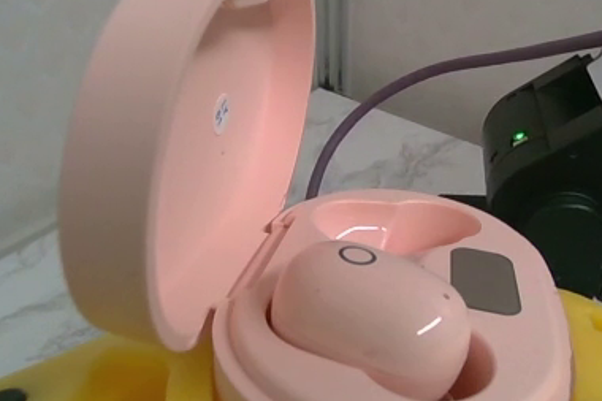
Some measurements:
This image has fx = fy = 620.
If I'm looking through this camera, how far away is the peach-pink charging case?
About 7.0 cm.

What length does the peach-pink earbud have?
Maybe 2.0 cm.

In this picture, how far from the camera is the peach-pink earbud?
Around 5.9 cm.

